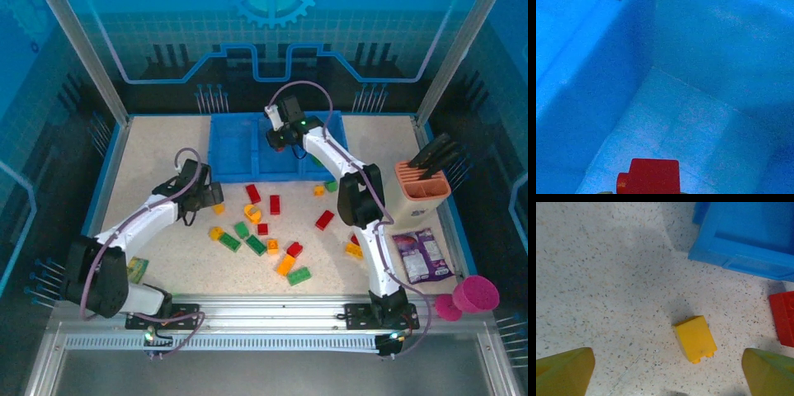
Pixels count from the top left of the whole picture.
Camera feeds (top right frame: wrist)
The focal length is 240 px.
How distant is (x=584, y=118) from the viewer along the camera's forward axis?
0.425 feet

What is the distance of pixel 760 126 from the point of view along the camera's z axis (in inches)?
8.11

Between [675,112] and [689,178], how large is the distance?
0.182ft

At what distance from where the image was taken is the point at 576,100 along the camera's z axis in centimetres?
11.1

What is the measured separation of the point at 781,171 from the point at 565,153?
0.15 m

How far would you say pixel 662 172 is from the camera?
8.4cm

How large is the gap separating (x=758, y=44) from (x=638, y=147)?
0.380ft

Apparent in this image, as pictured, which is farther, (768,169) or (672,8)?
(768,169)

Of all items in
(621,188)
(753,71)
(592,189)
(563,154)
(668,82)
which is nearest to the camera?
(621,188)

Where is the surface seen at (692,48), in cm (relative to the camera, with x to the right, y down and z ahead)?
(1.8, -3.2, 16.5)

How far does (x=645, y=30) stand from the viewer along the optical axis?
0.15 metres

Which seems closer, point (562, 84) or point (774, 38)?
point (562, 84)

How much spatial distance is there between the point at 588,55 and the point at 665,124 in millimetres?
114

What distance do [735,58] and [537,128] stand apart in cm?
11.9

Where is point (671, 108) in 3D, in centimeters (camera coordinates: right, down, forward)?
(0.5, 1.0, 20.7)

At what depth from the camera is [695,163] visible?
194 mm

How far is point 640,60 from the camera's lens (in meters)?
0.17

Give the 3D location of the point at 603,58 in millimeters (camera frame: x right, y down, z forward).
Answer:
(-30, -18, 115)

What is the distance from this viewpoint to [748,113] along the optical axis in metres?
0.20

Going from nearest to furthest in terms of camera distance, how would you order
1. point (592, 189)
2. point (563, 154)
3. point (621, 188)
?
point (621, 188), point (563, 154), point (592, 189)

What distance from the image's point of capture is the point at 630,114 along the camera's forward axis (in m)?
0.20

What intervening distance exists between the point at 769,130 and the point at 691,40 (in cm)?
10.4

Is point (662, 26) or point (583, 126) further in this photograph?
point (662, 26)
